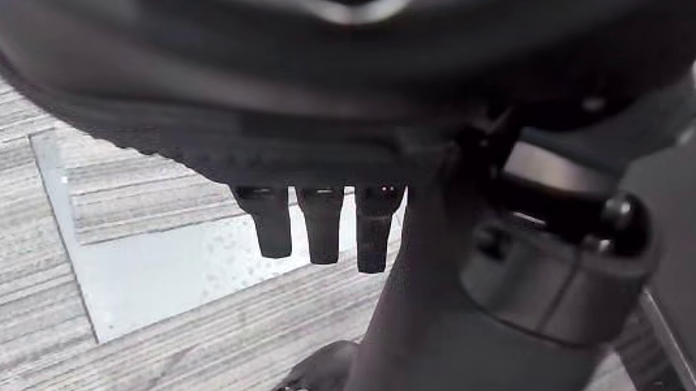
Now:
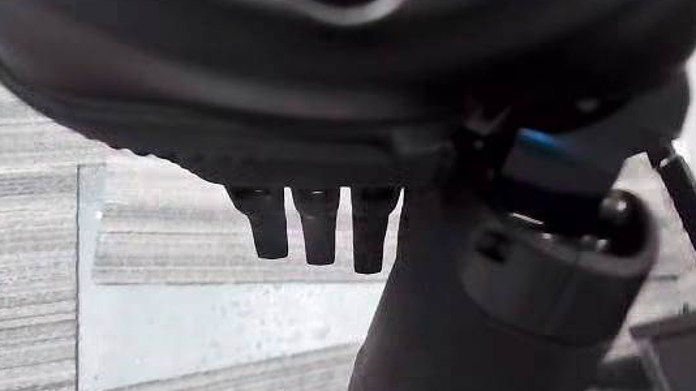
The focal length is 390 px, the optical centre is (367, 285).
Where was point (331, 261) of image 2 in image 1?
on the gripper
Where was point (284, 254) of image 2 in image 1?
on the gripper
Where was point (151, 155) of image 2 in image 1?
on the gripper
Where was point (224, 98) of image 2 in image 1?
on the gripper
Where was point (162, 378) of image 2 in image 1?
on the gripper
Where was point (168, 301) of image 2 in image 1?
on the gripper
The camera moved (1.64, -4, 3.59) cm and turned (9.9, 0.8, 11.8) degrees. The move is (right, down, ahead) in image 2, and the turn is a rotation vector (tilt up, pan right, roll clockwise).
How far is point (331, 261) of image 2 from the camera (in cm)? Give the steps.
Match in image 1: it moves with the camera, so can't triangulate
Estimated depth: about 6.7 cm
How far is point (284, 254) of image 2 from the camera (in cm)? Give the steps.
Match in image 1: it moves with the camera, so can't triangulate
Estimated depth: about 5.9 cm
